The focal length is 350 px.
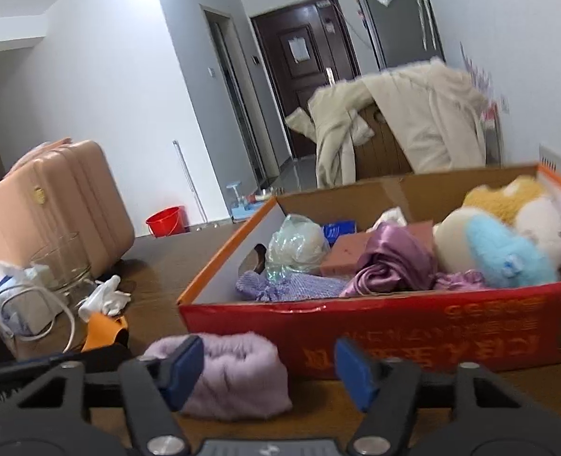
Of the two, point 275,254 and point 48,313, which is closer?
point 275,254

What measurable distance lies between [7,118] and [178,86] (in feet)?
7.749

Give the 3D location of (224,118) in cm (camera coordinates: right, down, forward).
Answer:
(-50.8, -101.6, 310.3)

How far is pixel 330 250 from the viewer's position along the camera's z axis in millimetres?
331

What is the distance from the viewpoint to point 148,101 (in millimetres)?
2599

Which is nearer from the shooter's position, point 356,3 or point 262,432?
point 262,432

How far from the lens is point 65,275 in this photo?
0.436 m

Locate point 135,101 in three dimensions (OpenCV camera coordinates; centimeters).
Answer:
(-119.1, -107.7, 261.5)

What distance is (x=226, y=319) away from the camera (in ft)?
0.735

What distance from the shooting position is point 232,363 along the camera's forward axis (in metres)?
0.191

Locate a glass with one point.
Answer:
(62,267)

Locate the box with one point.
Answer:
[411,337]

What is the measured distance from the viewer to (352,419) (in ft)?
0.618

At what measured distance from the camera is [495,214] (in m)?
0.292

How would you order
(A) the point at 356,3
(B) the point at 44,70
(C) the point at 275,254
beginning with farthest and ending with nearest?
(A) the point at 356,3 → (B) the point at 44,70 → (C) the point at 275,254

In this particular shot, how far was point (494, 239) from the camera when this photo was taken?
0.661 feet

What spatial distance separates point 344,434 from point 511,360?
0.116m

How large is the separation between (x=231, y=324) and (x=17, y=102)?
163.13 inches

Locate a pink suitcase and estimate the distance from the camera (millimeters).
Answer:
[53,203], 448 millimeters

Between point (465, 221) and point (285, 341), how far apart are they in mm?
175
